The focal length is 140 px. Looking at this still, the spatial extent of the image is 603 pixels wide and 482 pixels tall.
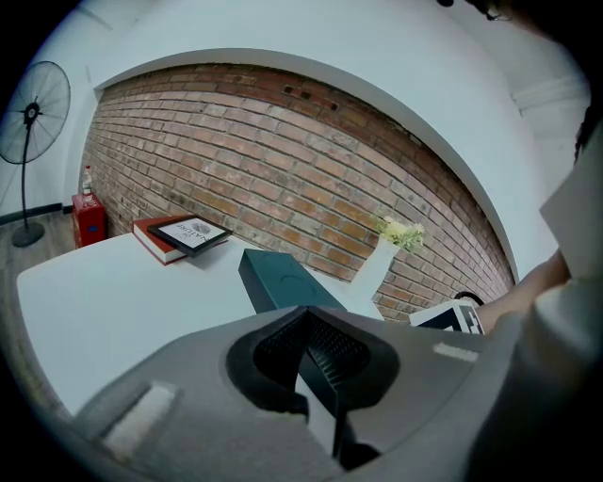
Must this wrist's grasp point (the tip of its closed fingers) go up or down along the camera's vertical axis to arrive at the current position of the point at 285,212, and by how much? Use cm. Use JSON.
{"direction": "up", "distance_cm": 15.0}

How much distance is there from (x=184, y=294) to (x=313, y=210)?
0.454m

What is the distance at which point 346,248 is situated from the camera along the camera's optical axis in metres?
0.555

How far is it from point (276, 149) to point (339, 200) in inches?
11.91

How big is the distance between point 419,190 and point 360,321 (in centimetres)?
67.9

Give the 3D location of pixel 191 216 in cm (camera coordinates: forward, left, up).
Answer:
(40.6, 37.9, 7.5)

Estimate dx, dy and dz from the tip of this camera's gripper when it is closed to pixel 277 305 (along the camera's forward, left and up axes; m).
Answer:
(0.104, 0.050, -0.055)

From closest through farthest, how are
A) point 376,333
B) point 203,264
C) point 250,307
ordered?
point 376,333 → point 250,307 → point 203,264

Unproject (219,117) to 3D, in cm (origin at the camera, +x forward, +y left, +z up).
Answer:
(42.4, 34.6, 49.5)

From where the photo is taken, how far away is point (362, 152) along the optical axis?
0.469 metres

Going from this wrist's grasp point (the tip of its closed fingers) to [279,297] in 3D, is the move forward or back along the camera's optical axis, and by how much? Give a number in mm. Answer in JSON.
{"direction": "forward", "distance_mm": 123}

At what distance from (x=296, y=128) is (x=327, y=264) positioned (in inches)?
21.25

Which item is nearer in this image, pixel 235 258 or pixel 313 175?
pixel 235 258

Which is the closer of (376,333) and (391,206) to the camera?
(376,333)

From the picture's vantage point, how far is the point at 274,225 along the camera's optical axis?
532mm

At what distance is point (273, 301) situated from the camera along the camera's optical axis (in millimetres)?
219

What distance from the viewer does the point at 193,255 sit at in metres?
0.258

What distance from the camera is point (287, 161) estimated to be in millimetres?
478

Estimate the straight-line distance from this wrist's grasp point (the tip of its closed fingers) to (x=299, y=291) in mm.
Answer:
176

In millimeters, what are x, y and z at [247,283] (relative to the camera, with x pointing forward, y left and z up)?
(301, 128, -104)

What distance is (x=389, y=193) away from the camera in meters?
0.505

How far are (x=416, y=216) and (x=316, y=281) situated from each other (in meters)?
0.537

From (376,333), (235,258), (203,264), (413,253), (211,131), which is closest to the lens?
(376,333)

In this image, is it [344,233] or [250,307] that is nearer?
[250,307]

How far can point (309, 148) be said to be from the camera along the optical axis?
0.467 meters

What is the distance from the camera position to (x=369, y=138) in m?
0.454

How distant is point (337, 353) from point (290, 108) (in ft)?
2.186
